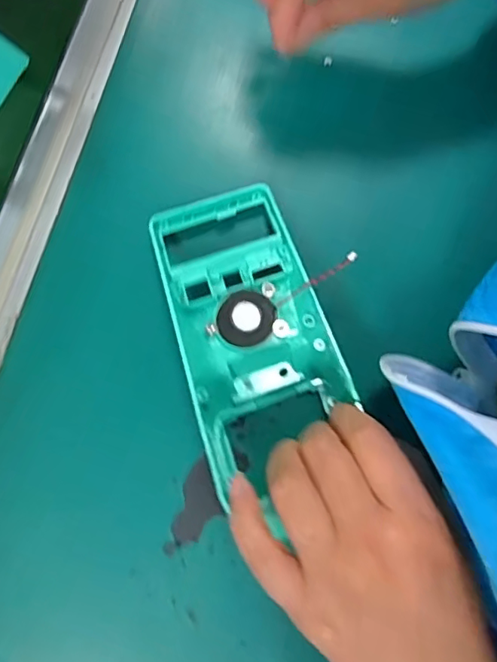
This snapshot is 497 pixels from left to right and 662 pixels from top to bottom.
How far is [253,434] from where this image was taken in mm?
328

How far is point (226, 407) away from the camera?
0.32 metres

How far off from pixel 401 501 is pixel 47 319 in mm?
230

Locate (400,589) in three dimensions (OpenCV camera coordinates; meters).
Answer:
(0.062, 0.097, 0.245)

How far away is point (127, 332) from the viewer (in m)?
0.35

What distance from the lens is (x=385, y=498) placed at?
248mm

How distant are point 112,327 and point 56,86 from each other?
17.3 centimetres

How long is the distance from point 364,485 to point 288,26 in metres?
0.23

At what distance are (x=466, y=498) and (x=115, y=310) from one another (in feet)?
0.75

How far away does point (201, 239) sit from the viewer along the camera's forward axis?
330 mm

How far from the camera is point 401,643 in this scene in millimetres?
248

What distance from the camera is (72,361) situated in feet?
1.14

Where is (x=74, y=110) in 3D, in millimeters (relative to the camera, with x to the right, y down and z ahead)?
(-122, -157, 334)

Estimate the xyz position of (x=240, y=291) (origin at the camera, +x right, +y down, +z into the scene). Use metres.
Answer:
(-0.005, -0.029, 0.312)

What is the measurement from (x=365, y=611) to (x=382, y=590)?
0.01 meters

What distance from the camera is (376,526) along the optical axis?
0.24 metres

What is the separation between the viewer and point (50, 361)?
13.56 inches
